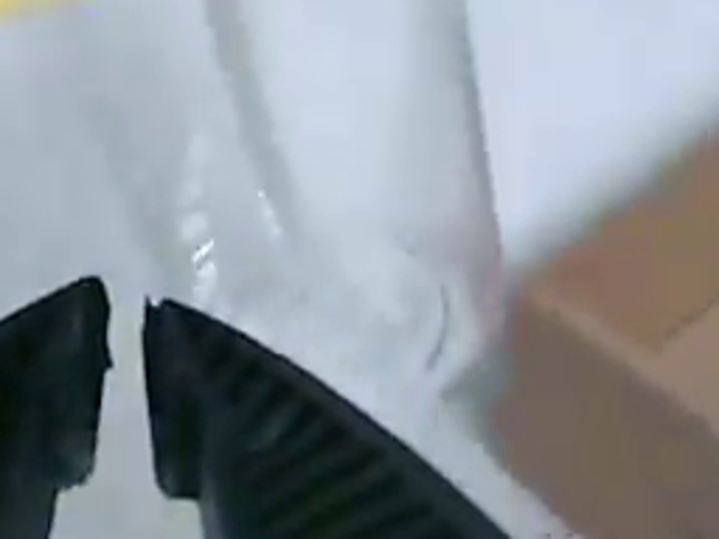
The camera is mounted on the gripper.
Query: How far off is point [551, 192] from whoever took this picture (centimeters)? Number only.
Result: 31
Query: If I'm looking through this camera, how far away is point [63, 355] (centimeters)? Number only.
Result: 12
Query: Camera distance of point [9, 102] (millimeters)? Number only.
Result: 334
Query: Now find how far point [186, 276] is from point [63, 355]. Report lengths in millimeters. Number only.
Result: 171
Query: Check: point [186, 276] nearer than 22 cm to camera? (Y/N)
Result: N
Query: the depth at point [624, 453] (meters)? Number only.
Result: 0.22
